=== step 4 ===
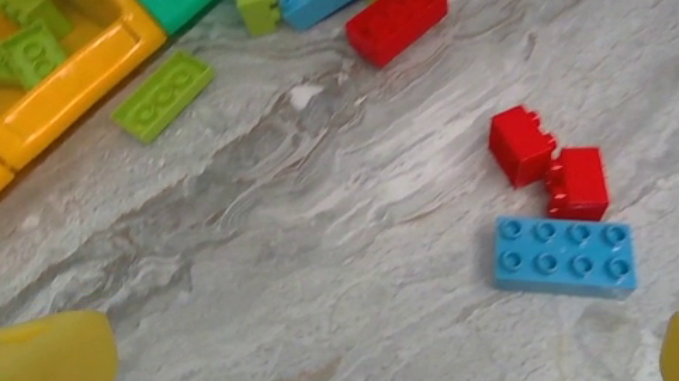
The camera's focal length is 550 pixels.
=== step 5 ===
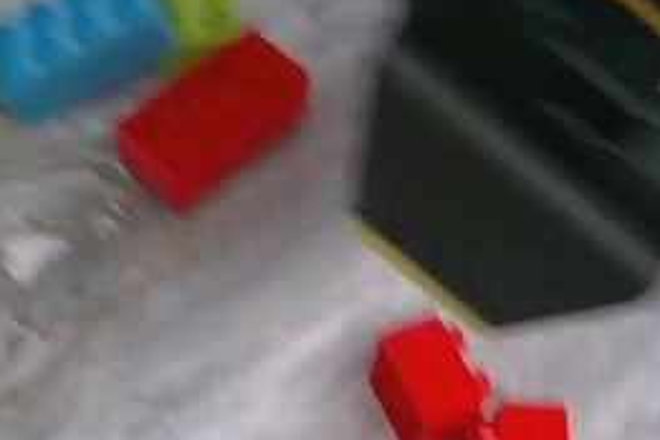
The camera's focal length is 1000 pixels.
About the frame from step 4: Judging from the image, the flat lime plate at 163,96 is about 6.5cm long.
